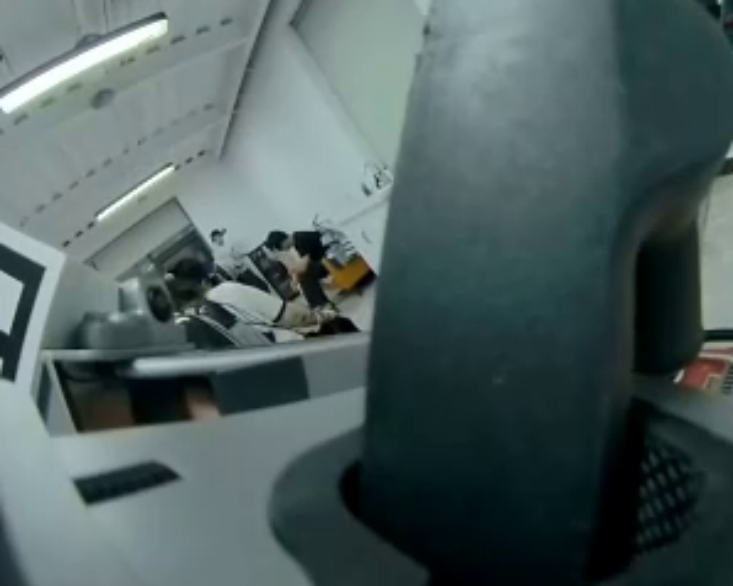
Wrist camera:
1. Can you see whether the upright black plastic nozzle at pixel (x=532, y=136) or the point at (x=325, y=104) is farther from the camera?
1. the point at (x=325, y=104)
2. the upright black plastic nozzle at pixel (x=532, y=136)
1.
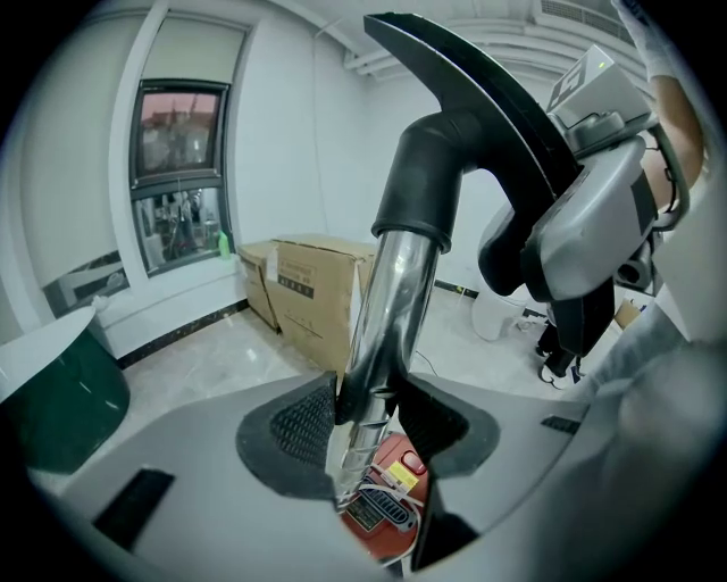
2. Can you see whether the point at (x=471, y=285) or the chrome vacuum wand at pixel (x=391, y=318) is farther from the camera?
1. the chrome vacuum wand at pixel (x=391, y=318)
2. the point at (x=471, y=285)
2.
